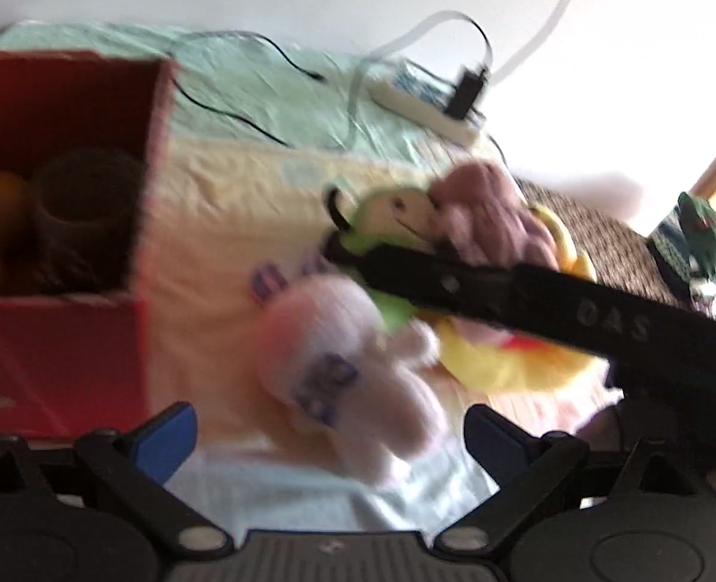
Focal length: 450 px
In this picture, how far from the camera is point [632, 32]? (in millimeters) The depth is 671 mm.
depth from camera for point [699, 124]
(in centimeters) It's roughly 88.8 cm from the lens.
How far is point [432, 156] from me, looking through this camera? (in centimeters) Looks like 53.8 cm.
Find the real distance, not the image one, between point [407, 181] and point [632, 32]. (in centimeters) 68.6 cm
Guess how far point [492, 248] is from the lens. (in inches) Close to 11.4 in.
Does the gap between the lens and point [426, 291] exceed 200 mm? No
